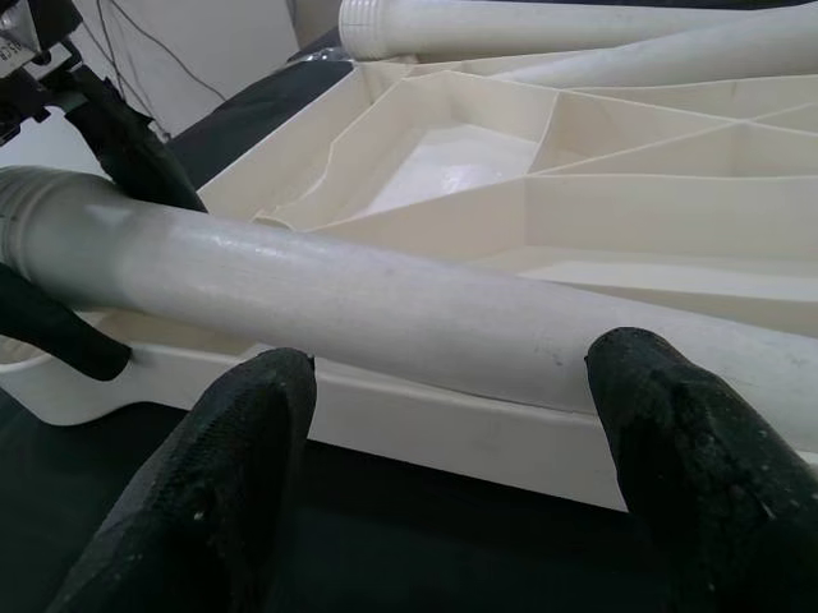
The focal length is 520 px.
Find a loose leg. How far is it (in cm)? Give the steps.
Pixel: (382, 307)
Edges: (394, 375), (420, 258)
Span in pixels = sqrt((420 - 394)**2 + (375 - 258)**2) = 120 px
Real span ~ 3.1 cm
Distance = focal length * real span / span in pixels = 520 * 3.1 / 120 = 13.4 cm
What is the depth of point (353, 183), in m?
0.290
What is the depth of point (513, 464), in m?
0.130
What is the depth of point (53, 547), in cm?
16.3
